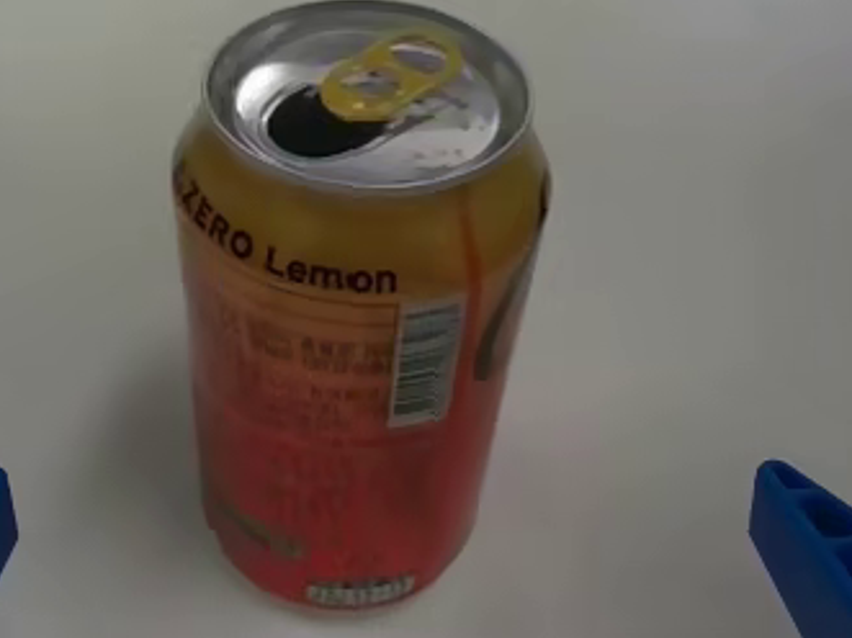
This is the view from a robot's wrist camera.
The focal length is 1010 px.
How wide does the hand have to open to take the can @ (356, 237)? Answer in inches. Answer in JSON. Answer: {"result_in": 2}
